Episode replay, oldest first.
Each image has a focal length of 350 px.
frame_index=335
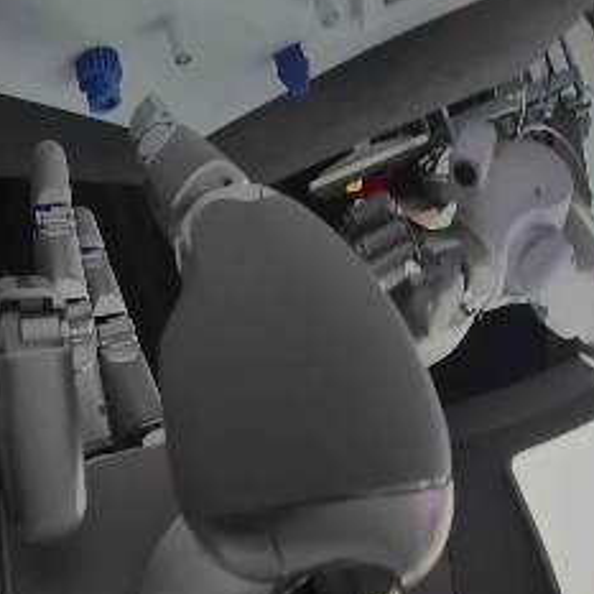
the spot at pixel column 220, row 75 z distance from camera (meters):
0.191
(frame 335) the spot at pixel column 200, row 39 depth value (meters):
0.147
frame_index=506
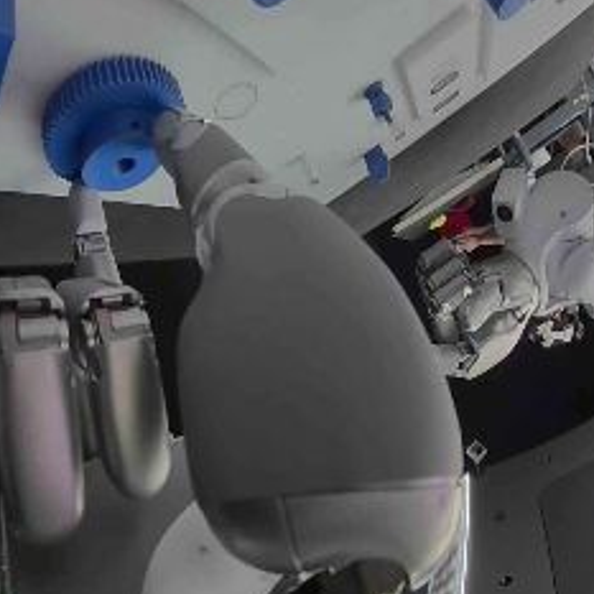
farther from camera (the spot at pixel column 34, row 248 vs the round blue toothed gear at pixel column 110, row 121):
spot at pixel column 34, row 248
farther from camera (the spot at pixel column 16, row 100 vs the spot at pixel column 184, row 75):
spot at pixel column 184, row 75
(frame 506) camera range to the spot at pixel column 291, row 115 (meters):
0.189
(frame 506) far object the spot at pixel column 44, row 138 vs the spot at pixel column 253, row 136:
spot at pixel column 253, row 136
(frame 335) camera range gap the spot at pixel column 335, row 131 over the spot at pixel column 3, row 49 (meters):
0.388
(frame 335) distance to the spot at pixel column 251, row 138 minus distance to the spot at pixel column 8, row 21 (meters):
0.286
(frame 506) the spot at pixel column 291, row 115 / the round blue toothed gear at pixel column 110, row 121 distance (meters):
0.114
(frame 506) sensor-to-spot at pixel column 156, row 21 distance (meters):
0.090
